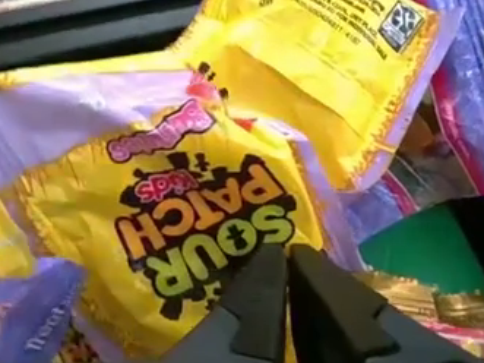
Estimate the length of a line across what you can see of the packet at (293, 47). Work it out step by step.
Real size ≈ 6.6 cm
Opposite edges: (204, 3), (414, 108)
Apparent size = √((414 − 204)² + (108 − 3)²) = 235 px
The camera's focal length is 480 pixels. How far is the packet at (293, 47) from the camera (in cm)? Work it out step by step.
Depth = focal length × real size ÷ apparent size = 480 × 6.6 ÷ 235 = 13.5 cm
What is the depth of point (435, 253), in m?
0.141
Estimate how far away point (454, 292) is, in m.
0.136
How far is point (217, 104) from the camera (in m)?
0.114
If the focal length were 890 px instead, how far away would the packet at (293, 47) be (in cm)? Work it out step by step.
Depth = focal length × real size ÷ apparent size = 890 × 6.6 ÷ 235 = 25.0 cm
